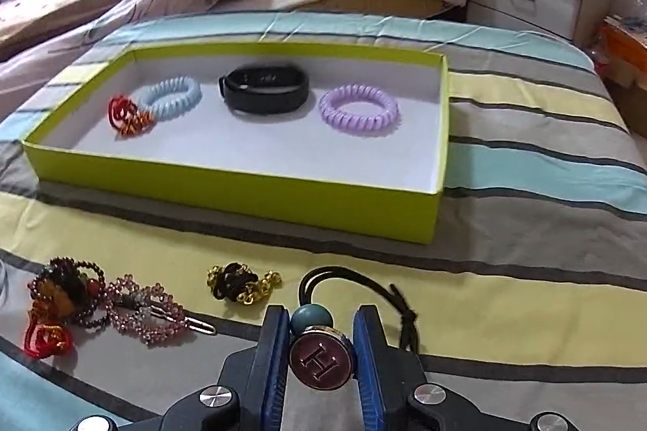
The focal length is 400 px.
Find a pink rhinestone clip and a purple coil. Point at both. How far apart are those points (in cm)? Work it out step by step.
Pink rhinestone clip: pixel (151, 301), depth: about 16.9 cm
Purple coil: pixel (360, 109), depth: about 27.6 cm
Gap across the image: about 15.6 cm
Depth gap = 27.6 - 16.9 = 10.7 cm
Distance = sqrt(gap across the image^2 + depth gap^2) = sqrt(15.6^2 + 10.7^2) = 18.9 cm
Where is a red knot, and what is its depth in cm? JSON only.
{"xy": [48, 339], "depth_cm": 15.4}
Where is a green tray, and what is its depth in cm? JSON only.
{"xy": [242, 196], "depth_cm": 20.1}
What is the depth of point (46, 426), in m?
0.133
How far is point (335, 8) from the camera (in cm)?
94.1
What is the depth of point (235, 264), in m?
0.181
